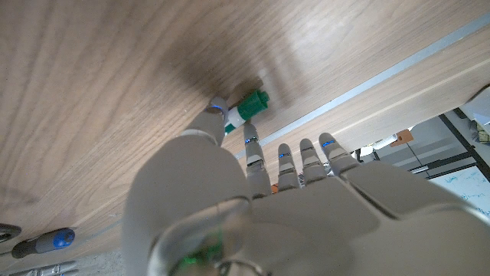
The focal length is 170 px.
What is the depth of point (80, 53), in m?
0.094
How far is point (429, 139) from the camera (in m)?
1.680
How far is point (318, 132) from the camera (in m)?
0.268
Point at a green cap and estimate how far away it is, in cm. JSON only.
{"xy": [253, 106], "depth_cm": 14.7}
